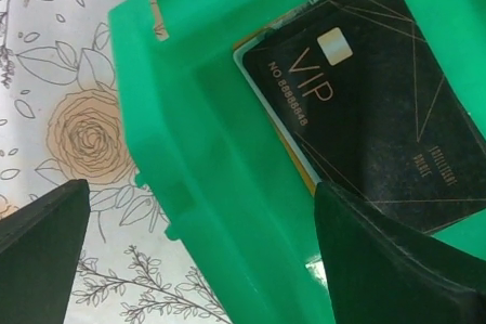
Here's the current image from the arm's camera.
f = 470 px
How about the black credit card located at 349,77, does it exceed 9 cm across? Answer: no
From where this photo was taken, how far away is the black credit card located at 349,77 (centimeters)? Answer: 16.2 cm
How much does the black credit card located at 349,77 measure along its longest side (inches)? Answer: 3.5 in
